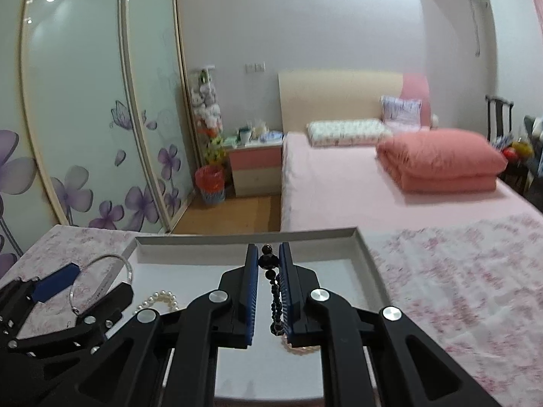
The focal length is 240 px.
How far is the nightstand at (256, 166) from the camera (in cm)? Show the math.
True span ≈ 45.9 cm
Edge pixels: (255, 143), (258, 195)
Span in pixels = sqrt((258 - 255)^2 + (195 - 143)^2) = 52 px
Distance from the camera = focal length * true span / span in pixels = 240 * 45.9 / 52 = 211.8 cm
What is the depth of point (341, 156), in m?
1.476
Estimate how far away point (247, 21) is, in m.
1.710
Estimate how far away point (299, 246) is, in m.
0.301
